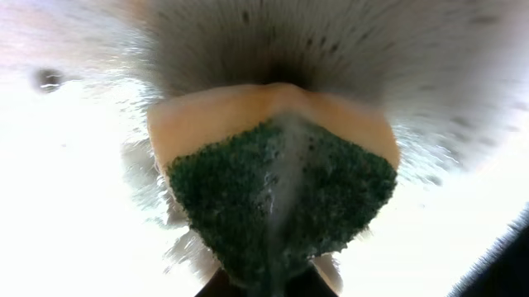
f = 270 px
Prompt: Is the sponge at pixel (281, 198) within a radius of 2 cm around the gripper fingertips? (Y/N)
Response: N.

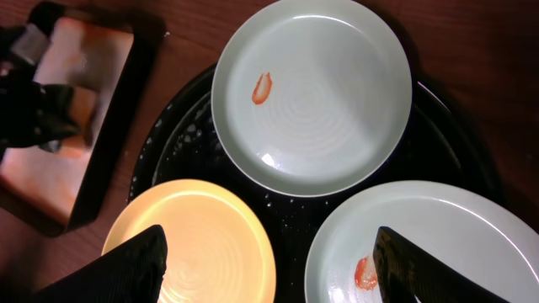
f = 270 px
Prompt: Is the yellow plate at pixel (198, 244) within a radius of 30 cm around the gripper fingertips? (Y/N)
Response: Y.

